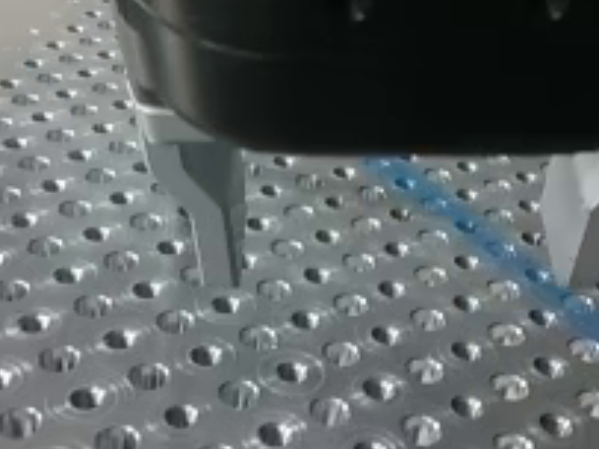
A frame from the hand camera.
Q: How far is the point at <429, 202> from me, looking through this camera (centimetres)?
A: 27.9 cm
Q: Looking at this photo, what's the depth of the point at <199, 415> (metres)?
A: 0.189 m
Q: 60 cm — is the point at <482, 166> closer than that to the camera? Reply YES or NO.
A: YES
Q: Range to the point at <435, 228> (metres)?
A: 0.265 m
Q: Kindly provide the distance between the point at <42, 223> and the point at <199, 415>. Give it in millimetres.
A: 83 mm
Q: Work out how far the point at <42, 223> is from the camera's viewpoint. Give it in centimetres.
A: 24.3 cm
